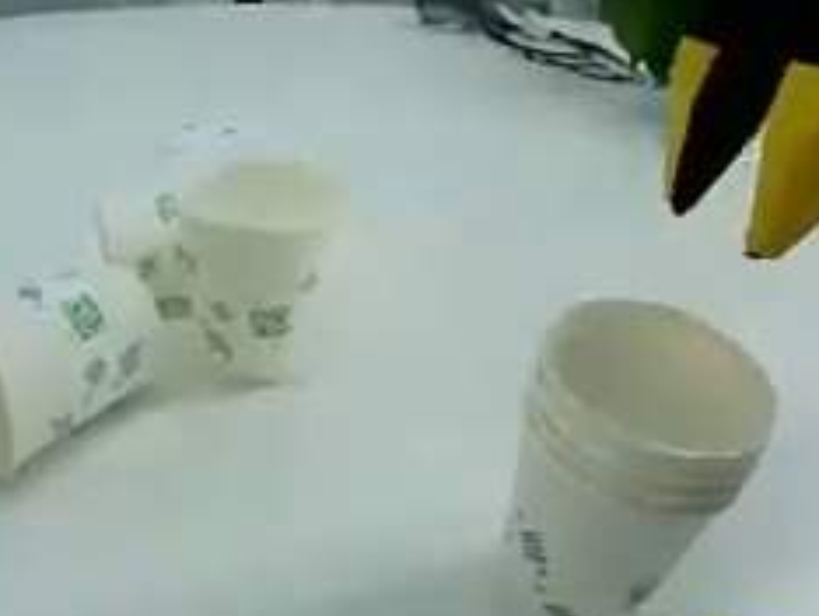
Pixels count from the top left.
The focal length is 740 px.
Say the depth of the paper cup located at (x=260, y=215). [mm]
308 millimeters.
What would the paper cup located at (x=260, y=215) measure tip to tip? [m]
0.098 meters.
